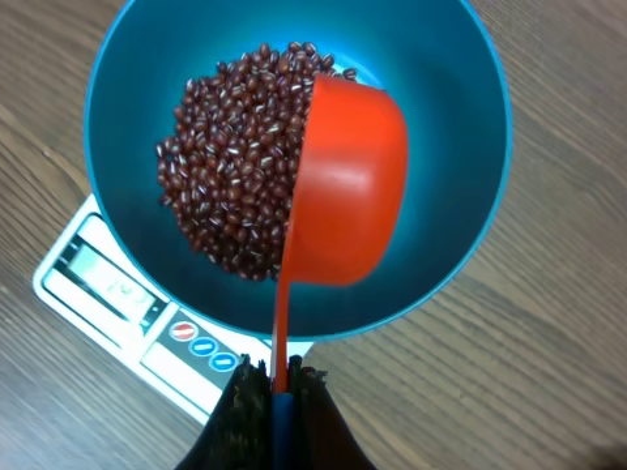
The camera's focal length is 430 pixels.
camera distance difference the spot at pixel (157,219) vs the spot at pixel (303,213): 3.4 inches
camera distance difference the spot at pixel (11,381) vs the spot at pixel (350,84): 5.1 inches
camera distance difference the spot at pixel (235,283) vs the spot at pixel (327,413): 5.2 inches
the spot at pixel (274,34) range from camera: 8.6 inches
